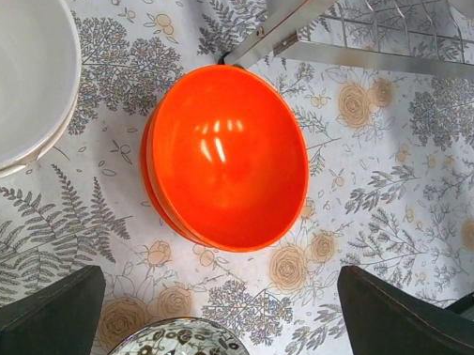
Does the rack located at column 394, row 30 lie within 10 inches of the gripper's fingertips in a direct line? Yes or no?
No

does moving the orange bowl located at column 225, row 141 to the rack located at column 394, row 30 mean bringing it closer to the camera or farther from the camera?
farther

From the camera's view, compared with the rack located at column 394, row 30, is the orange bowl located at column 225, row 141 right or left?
left

